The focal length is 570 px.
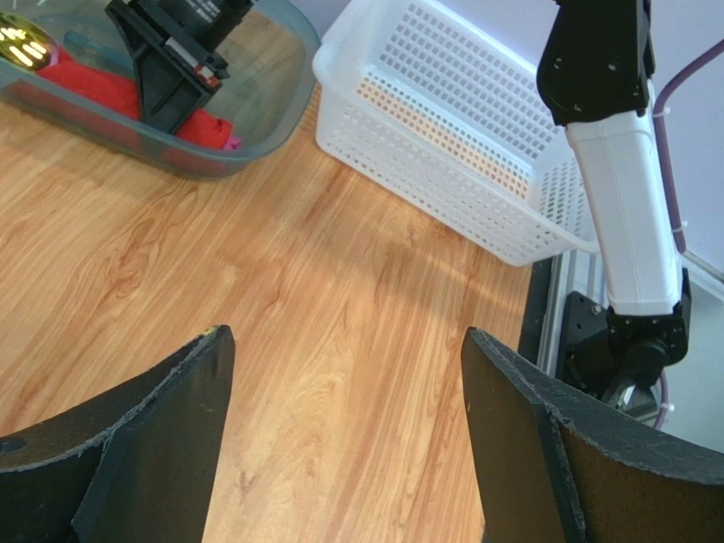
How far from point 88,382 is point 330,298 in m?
0.219

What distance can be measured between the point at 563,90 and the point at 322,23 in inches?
18.06

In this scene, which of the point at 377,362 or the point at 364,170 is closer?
the point at 377,362

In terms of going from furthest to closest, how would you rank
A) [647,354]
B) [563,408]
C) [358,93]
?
[358,93], [647,354], [563,408]

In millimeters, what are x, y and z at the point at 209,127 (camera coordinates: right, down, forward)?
(-137, -128, 499)

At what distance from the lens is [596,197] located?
0.441 metres

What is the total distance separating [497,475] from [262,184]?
0.485 meters

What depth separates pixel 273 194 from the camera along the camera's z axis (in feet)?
1.849

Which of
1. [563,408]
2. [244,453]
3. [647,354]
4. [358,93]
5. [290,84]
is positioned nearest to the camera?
[563,408]

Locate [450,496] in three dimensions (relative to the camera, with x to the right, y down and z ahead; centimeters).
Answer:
(7.5, 19.3, 48.3)

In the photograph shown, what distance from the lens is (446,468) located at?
19.47 inches

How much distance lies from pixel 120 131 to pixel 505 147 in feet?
1.625

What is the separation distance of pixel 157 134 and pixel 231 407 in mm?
236

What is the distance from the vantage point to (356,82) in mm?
704

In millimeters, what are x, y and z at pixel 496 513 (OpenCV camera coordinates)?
(27, 49, 113)

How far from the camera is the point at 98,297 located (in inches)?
17.19

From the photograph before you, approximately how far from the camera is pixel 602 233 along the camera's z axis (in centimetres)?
46.0

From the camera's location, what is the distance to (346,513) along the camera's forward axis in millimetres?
437

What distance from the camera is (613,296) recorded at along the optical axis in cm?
49.6

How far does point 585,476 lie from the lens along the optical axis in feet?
0.238

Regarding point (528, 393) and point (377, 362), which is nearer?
point (528, 393)

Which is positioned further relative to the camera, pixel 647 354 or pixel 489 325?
pixel 489 325
